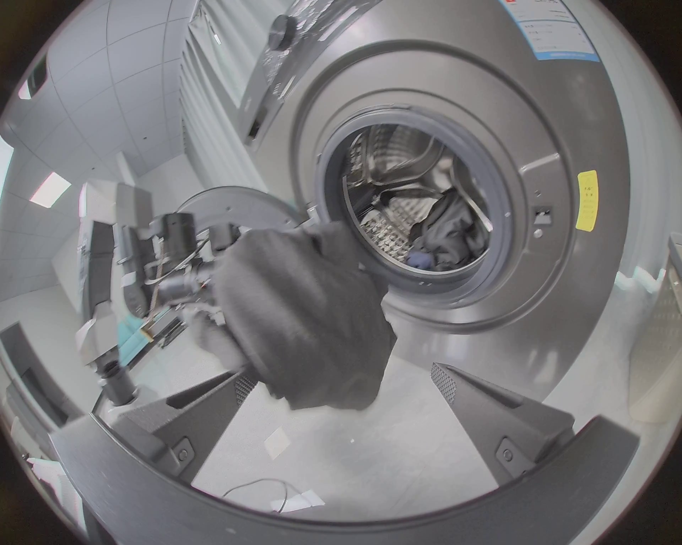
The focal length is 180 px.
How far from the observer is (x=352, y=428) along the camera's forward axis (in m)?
0.433

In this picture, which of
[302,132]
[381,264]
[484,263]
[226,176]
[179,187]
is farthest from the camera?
[179,187]

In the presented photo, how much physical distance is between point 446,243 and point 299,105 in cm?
35.4

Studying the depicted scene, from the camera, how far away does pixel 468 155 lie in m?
0.139

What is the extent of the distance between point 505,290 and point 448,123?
210 millimetres

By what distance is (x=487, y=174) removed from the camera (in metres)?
0.136

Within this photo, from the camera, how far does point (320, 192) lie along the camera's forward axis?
0.320m

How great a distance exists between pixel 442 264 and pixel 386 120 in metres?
0.298

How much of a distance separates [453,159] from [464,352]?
43.4 centimetres

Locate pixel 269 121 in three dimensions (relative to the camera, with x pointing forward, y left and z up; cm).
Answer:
(27.3, 13.7, 28.6)

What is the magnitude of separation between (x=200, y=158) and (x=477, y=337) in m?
2.573

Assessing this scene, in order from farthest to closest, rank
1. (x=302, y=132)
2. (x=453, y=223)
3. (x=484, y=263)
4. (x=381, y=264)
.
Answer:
(x=381, y=264), (x=453, y=223), (x=302, y=132), (x=484, y=263)

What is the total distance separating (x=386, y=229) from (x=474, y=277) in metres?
0.377

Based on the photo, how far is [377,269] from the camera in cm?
41.3

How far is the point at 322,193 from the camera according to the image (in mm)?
317

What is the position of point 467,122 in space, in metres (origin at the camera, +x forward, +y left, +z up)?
(0.121, -0.119, 0.141)

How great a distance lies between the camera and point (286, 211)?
36.7 centimetres

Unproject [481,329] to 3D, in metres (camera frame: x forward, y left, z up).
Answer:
(0.250, -0.231, -0.094)

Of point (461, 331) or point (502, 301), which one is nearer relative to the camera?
point (502, 301)

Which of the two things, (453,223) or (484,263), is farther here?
(453,223)

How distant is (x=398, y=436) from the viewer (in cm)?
36.3

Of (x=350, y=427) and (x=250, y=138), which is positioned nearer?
(x=250, y=138)

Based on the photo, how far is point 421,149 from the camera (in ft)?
1.299
